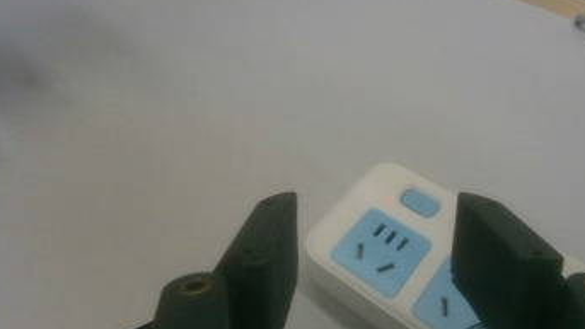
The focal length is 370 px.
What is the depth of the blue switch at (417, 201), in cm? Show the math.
Real span ≈ 1.9 cm
Endpoints: (402, 193), (437, 211)
Span in pixels = sqrt((437 - 402)^2 + (211 - 193)^2) = 39 px
Depth = focal length * real span / span in pixels = 370 * 1.9 / 39 = 18.0 cm
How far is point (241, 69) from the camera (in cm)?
29.7
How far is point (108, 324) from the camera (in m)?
0.17
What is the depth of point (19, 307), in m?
0.18
